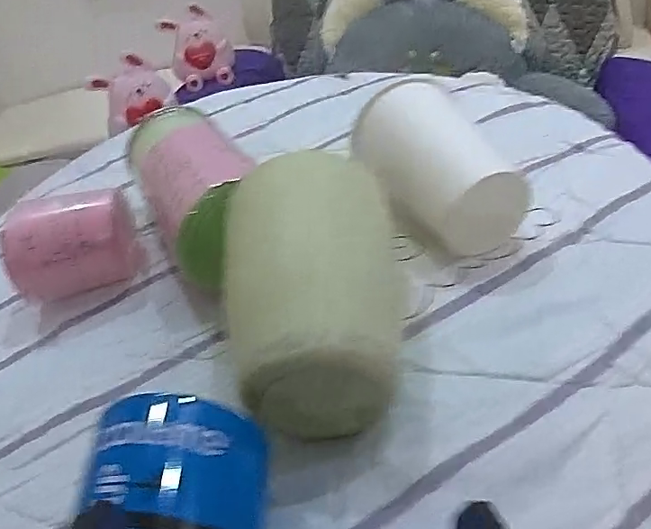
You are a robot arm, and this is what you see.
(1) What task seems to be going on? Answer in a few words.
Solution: Sorting or picking up cups
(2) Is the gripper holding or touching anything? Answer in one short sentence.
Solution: The gripper does not appear to be holding anything.
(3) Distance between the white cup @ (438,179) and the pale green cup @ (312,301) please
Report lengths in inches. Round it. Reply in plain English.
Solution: I'd say 4 inches.
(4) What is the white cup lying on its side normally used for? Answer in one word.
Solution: Drinking
